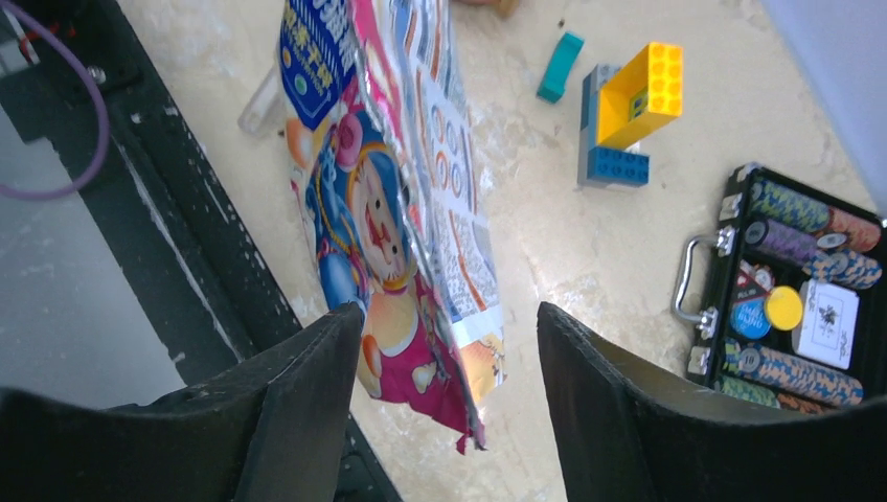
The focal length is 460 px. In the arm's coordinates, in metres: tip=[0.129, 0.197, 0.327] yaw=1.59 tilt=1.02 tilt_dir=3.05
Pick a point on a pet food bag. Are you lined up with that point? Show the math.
Pet food bag: at (438, 340)
Going straight down, the gripper lands at: (415, 341)
Offset right in the picture ≈ 0.008 m
Offset up in the picture ≈ 0.000 m
Picture right, in the arm's axes = (cos(yaw), sin(yaw)) = (cos(1.59), sin(1.59)) = (-0.019, 1.000)
Picture up, in the arm's axes = (-sin(yaw), cos(yaw)) = (-1.000, -0.019)
Move = offset right × picture right + offset up × picture up = 0.008 × (-0.019, 1.000) + 0.000 × (-1.000, -0.019) = (0.000, 0.008) m
New position = tip + move = (0.129, 0.197) + (0.000, 0.008) = (0.129, 0.205) m
Length of the move = √(0.000² + 0.008²) = 0.008 m
Lined up (within 0.02 m)? 0.008 < 0.02, so yes
